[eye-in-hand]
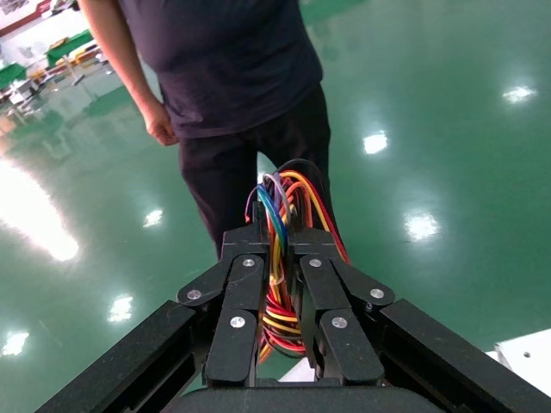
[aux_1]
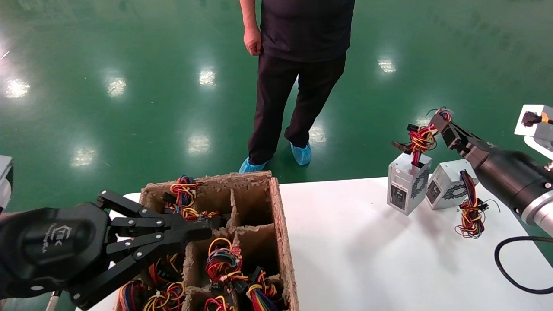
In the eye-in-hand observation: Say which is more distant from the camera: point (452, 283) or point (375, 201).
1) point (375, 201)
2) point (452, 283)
1

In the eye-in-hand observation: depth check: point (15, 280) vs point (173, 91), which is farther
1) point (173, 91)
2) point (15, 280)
2

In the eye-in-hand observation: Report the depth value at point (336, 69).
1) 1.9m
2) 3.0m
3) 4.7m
2

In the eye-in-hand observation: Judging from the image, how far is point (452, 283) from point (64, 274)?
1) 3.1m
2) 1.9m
2

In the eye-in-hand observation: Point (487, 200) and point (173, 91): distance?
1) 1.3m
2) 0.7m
1

